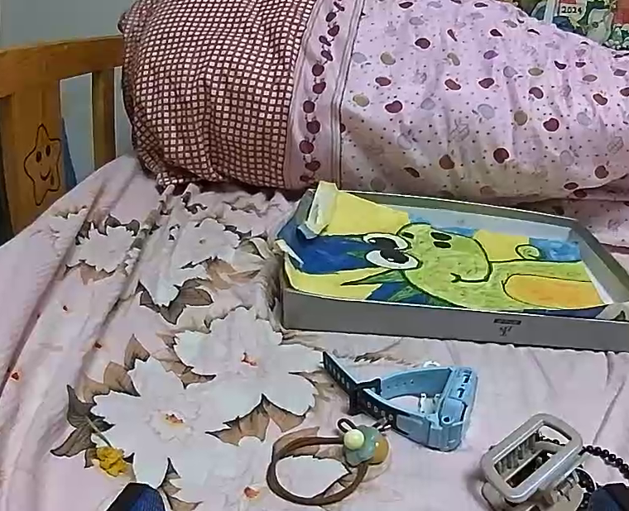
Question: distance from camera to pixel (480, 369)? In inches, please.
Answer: Roughly 14.3 in from the viewpoint.

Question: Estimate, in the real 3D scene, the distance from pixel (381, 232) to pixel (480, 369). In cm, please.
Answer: That's roughly 24.9 cm.

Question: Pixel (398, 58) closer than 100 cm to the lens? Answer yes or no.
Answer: Yes

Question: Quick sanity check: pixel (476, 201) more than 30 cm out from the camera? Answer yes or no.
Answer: Yes

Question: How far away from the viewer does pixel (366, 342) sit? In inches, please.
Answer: Approximately 15.3 in.

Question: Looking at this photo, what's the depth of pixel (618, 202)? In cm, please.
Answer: I'd estimate 62.2 cm.

